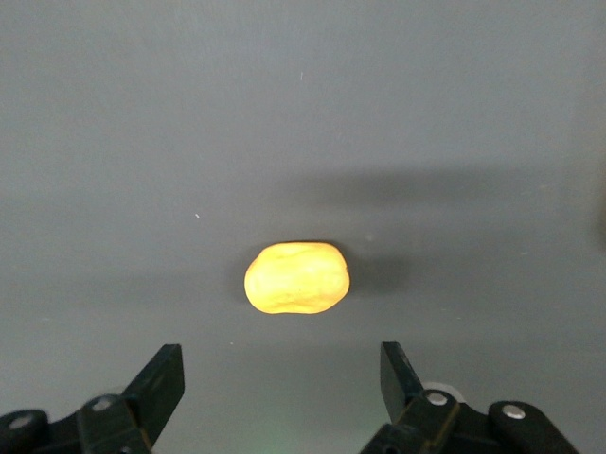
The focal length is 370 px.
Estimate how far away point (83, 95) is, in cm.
30.0
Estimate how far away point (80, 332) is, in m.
0.39
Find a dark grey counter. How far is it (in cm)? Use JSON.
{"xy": [303, 113], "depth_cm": 30.4}
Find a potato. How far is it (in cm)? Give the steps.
Location: (296, 277)
Edges: (243, 278), (350, 278)
Size in pixels = 350 - 243 = 107 px
Physical size: about 9.2 cm
Distance from the camera = focal length * physical size / size in pixels = 370 * 9.2 / 107 = 31.8 cm
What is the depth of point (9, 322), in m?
0.38
